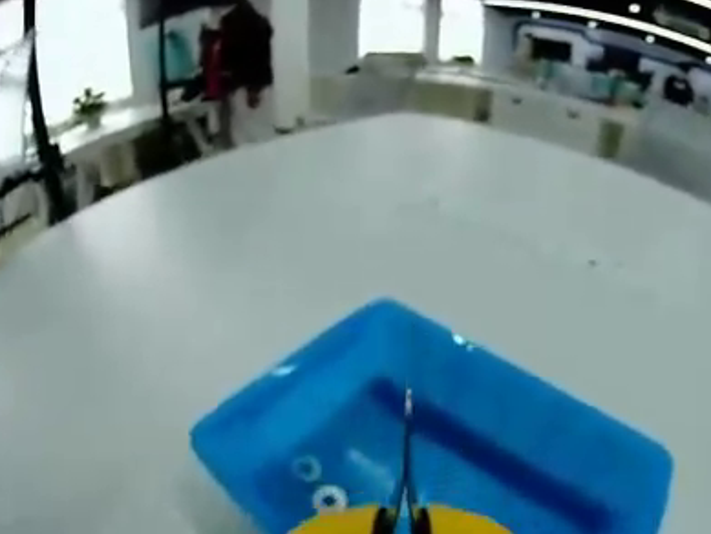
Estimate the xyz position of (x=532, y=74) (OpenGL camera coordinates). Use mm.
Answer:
(2067, 2449, -3986)

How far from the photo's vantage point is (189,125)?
1.904 metres

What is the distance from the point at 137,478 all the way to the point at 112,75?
429.3cm

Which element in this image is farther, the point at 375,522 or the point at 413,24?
the point at 413,24

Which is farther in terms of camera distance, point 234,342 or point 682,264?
point 682,264

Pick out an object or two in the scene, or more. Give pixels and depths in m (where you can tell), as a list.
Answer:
- tweezers (406, 443)
- container (540, 481): 0.153 m

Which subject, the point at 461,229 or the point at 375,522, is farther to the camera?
the point at 461,229

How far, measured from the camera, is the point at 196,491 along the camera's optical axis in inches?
6.48

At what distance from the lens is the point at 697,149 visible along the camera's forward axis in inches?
35.43

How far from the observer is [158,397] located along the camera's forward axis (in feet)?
0.717

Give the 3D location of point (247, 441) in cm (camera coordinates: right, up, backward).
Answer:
(-5.0, -7.6, -15.6)

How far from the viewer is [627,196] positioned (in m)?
0.534

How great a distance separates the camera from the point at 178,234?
0.420 meters

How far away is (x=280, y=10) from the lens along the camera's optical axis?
3125 millimetres

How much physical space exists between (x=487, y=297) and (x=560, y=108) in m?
2.267

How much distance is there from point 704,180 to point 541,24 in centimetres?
457.4

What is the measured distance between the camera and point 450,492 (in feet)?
0.518

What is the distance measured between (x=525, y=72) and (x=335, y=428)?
5.027 meters
